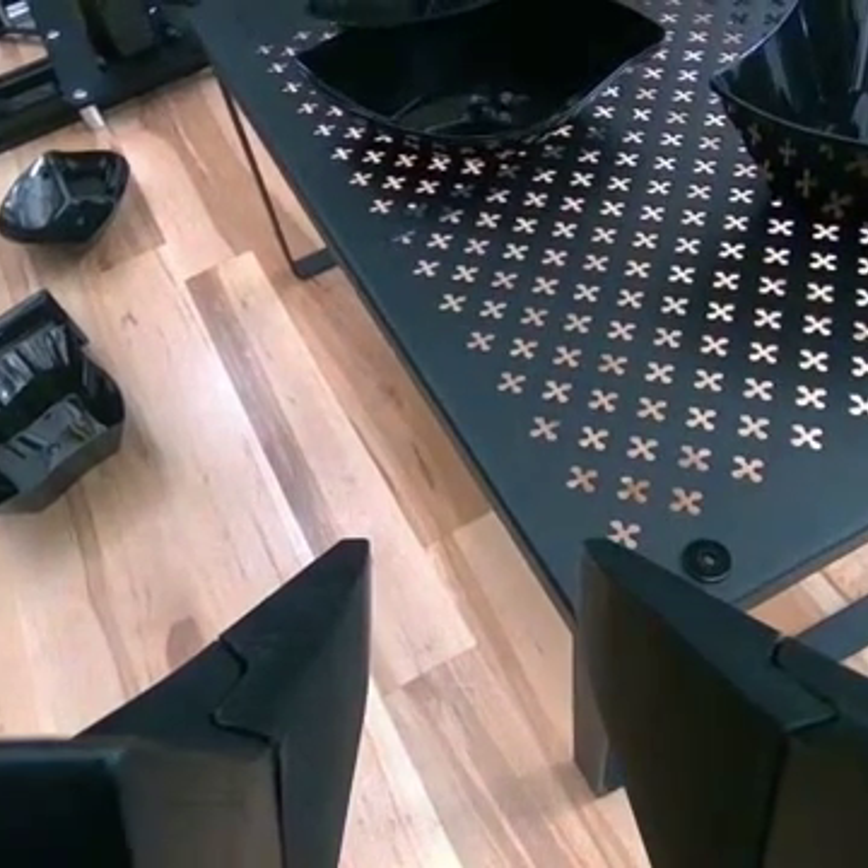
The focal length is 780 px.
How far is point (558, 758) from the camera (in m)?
0.285
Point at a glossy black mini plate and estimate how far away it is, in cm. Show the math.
Position in the image: (478, 75)
Endpoints: (339, 102), (655, 46)
Size in the image = √((655 − 339)² + (102 − 46)²) = 321 px
True size ≈ 10.1 cm
Depth = focal length × true size / size in the image = 780 × 10.1 / 321 = 24.5 cm
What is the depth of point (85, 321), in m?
0.458
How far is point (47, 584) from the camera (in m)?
0.360
